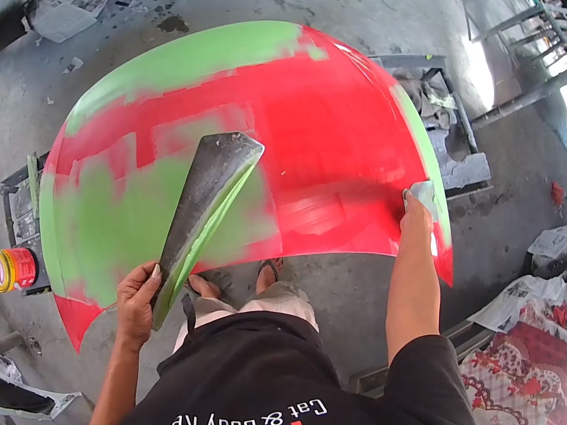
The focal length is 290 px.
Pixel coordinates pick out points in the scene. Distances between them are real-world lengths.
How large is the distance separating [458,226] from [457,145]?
48.7 cm

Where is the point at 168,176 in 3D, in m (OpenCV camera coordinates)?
(-0.275, -0.090, 0.650)

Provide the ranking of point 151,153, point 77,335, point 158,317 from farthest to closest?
point 77,335
point 151,153
point 158,317

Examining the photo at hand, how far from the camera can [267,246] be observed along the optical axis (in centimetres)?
67.0

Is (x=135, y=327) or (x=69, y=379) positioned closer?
(x=135, y=327)

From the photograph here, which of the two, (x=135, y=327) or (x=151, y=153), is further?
(x=151, y=153)

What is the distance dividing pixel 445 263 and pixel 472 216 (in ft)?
3.413

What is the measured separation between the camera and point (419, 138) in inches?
29.53

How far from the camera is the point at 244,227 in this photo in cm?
66.2

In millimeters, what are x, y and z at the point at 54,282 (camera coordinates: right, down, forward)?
(-749, 219, 701)

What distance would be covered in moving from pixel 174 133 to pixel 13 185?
2.639 ft

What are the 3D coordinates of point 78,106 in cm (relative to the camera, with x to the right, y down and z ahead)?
(-58.4, -33.8, 64.6)

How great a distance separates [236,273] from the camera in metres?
1.436

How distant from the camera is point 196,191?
15.84 inches

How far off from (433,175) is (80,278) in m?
1.095

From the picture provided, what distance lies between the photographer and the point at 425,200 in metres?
0.744

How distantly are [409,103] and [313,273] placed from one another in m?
0.976

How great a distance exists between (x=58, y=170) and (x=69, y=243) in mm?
227

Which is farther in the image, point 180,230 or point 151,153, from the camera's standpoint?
point 151,153

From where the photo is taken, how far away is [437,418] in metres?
0.191

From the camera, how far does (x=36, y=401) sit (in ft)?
3.385

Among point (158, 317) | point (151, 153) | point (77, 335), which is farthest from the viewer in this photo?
point (77, 335)

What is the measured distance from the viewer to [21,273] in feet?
2.085
